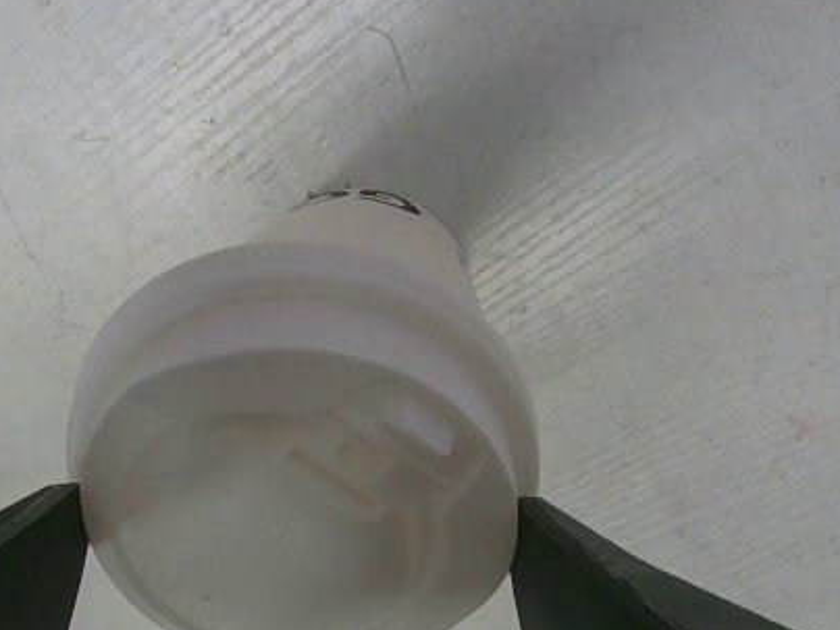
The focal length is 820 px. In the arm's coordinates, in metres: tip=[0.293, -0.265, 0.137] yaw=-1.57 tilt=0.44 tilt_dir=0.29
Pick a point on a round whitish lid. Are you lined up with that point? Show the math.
Round whitish lid: at (300, 437)
Spot straight below the gripper: (294, 508)
Error right in the picture ≈ 0.002 m
Error up in the picture ≈ 0.019 m
Picture right, in the arm's axes = (cos(yaw), sin(yaw)) = (cos(-1.57), sin(-1.57)) = (0.001, -1.000)
Picture up, in the arm's axes = (-sin(yaw), cos(yaw)) = (1.000, 0.001)
Move = error right * picture right + error up * picture up = 0.002 * (0.001, -1.000) + 0.019 * (1.000, 0.001) = (0.019, -0.002) m
Target = tip + move = (0.293, -0.265) + (0.019, -0.002) = (0.312, -0.267) m
Length of the move = sqrt(0.019^2 + (-0.002)^2) = 0.019 m
Lined up (within 0.02 m)? 0.019 < 0.02, so yes
